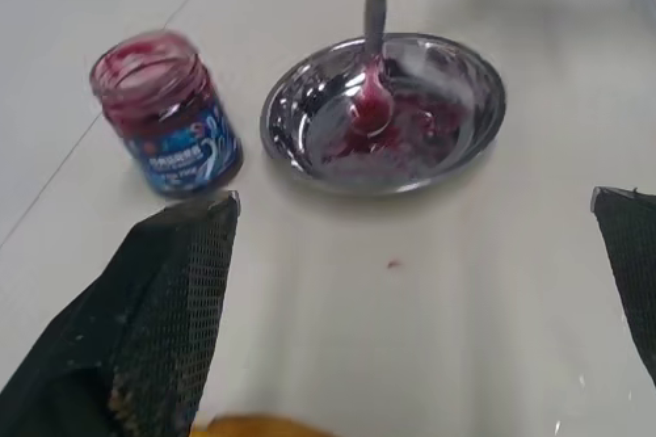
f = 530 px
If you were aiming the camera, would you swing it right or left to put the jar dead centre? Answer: left
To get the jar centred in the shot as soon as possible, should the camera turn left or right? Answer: left
